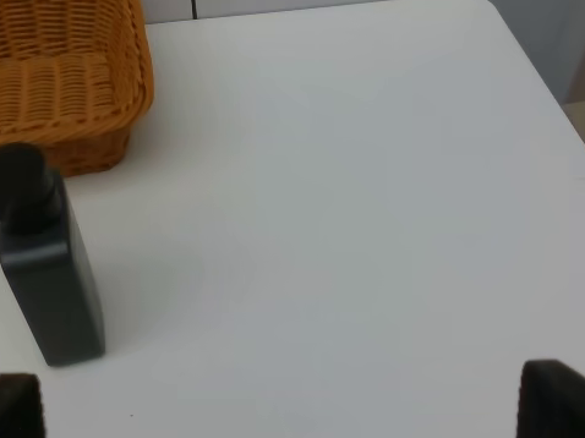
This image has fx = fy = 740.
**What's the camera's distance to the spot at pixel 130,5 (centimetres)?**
Around 57.6 centimetres.

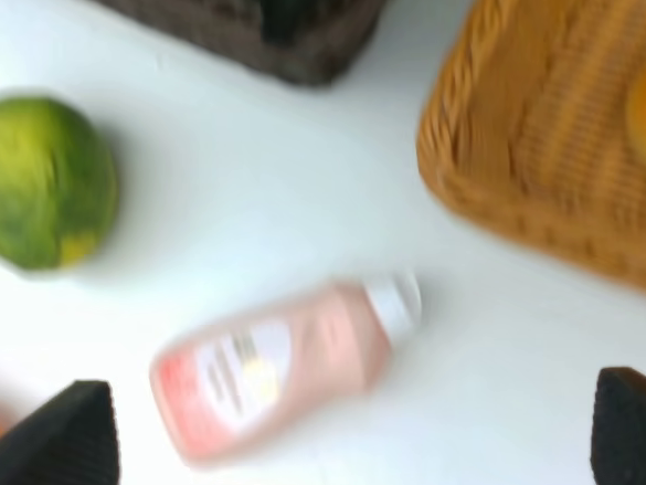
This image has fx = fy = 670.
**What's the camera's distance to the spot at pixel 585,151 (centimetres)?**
Around 32.0 centimetres.

